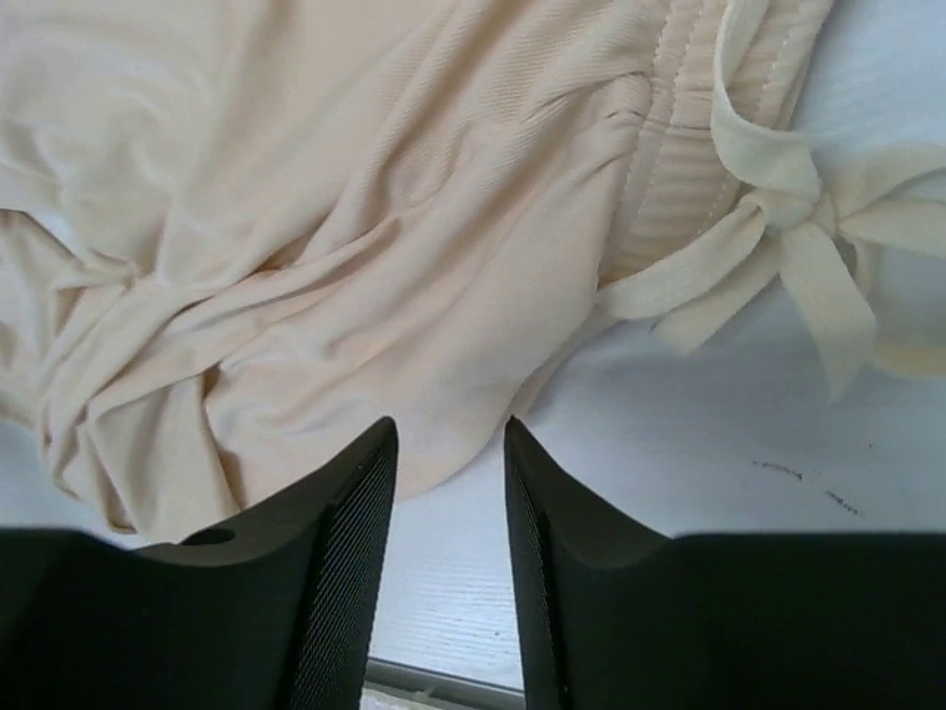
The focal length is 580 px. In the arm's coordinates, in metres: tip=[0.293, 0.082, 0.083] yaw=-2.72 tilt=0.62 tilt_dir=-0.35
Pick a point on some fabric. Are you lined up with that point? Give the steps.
Fabric: at (297, 221)
Going straight down, the gripper lands at: (510, 366)
Error right in the image ≈ -0.099 m
Error up in the image ≈ 0.030 m
Image right, in the arm's axes = (cos(yaw), sin(yaw)) = (cos(-2.72), sin(-2.72)) = (-0.912, -0.409)
Image up, in the arm's axes = (-sin(yaw), cos(yaw)) = (0.409, -0.912)
Move = error right × image right + error up × image up = -0.099 × (-0.912, -0.409) + 0.030 × (0.409, -0.912) = (0.103, 0.013) m
New position = tip + move = (0.293, 0.082) + (0.103, 0.013) = (0.396, 0.095) m
Distance to move = √(0.103² + 0.013²) = 0.104 m
Lined up (within 0.02 m)? 0.104 ≥ 0.02, so no
